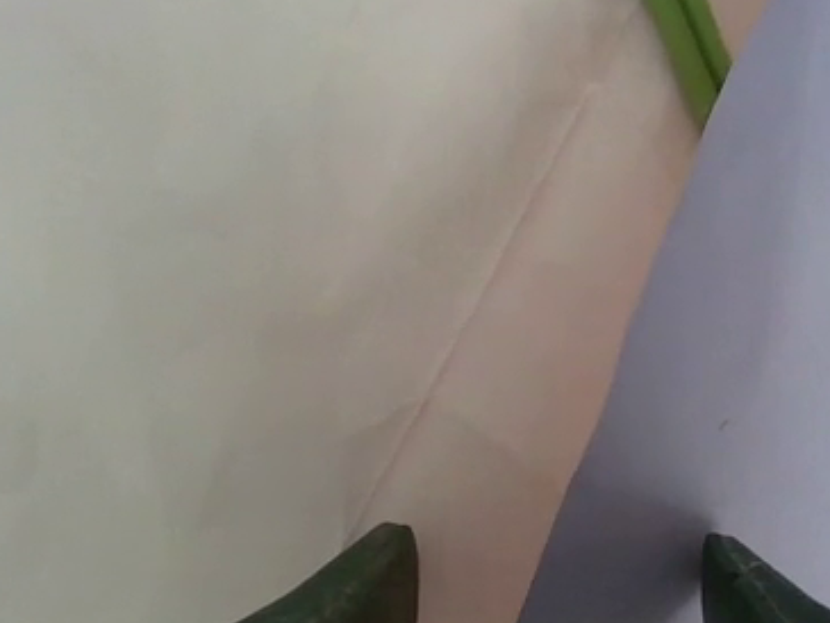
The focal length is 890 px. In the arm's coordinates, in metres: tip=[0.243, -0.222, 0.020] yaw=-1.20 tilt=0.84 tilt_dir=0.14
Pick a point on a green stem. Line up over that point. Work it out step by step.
Green stem: pixel (669, 5)
Spot straight below the gripper: (544, 539)
Gap right in the picture ≈ 0.021 m
Gap up in the picture ≈ 0.092 m
Picture right, in the arm's axes = (cos(yaw), sin(yaw)) = (cos(-1.20), sin(-1.20)) = (0.362, -0.932)
Picture up, in the arm's axes = (-sin(yaw), cos(yaw)) = (0.932, 0.362)
Move = gap right × picture right + gap up × picture up = 0.021 × (0.362, -0.932) + 0.092 × (0.932, 0.362) = (0.093, 0.014) m
Target = tip + move = (0.243, -0.222) + (0.093, 0.014) = (0.336, -0.208) m
Length of the move = √(0.093² + 0.014²) = 0.094 m
Already lined up (within 0.02 m)? 0.094 ≥ 0.02, so no
